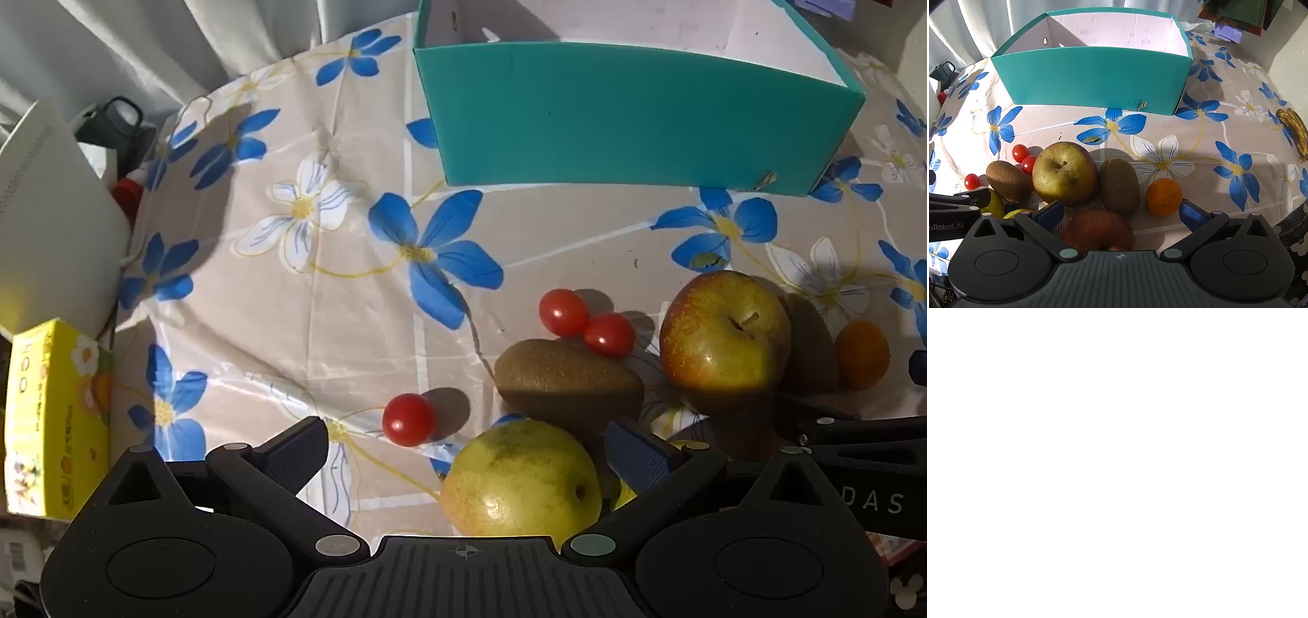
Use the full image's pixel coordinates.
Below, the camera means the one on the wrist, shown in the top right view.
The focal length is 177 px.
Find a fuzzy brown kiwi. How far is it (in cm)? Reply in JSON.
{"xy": [1120, 185], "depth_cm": 18.3}
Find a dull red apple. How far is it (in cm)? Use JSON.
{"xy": [1098, 229], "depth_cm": 14.3}
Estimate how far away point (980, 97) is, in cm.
28.9
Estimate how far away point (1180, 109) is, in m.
0.275
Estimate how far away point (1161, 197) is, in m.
0.176
